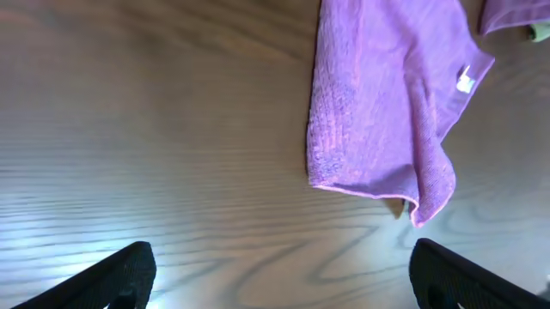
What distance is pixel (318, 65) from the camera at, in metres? 0.256 m
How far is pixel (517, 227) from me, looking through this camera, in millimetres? 535 mm
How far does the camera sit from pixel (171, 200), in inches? 8.8 in
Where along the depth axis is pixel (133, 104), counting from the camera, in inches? 7.8 in
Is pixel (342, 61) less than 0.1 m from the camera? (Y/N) N
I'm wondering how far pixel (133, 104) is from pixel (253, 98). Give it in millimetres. 93 mm
